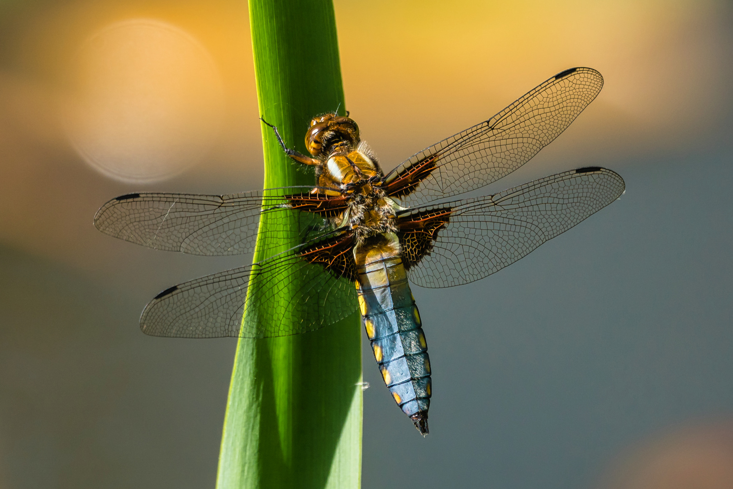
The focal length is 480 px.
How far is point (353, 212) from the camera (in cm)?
6.4
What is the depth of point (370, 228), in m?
0.064
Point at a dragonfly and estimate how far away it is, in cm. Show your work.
Location: (369, 232)
Edge pixels: (142, 313), (615, 174)
Size in pixels = √((615 − 142)² + (313 − 174)²) = 493 px
Physical size ≈ 6.5 cm
Distance from the camera = focal length × physical size / size in pixels = 480 × 6.5 / 493 = 6.3 cm
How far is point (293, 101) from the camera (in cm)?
5.8
